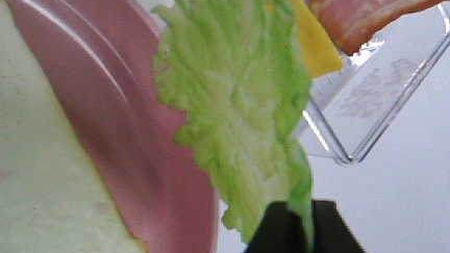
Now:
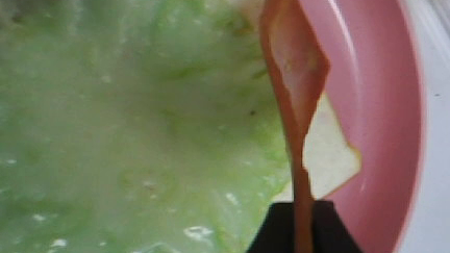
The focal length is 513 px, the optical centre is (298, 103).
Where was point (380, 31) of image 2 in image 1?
[171, 113]
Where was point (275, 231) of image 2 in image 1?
on the gripper
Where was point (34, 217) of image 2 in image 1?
out of view
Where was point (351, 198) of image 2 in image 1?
out of view
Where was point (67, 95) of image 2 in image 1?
out of view
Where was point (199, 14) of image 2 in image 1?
out of view
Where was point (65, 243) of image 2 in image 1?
out of view
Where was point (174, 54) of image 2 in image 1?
out of view
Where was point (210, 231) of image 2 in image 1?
out of view
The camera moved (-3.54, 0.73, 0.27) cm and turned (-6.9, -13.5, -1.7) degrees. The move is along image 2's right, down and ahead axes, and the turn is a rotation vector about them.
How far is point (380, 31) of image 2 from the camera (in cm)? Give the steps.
Same point in image 1: (171, 113)
Lens distortion: small
Without the rotation = (171, 113) rotated by (6.9, 13.5, 1.7) degrees = (295, 49)
Disparity in x = 295 - 380 = -85 px
Pixels from centre = 295 - 298 = -3 px
Depth = (focal length * move right - pixels from centre * move ahead) / disparity = (513 * (-3.54) - (-3) * 0.27) / (-85) = (-1816.02 - (-0.81)) / (-85) = -1815.21 / (-85) = 21.4 cm
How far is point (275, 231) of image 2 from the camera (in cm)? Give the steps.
Same point in image 1: it moves with the camera, so can't triangulate
Estimated depth ≈ 10.0 cm
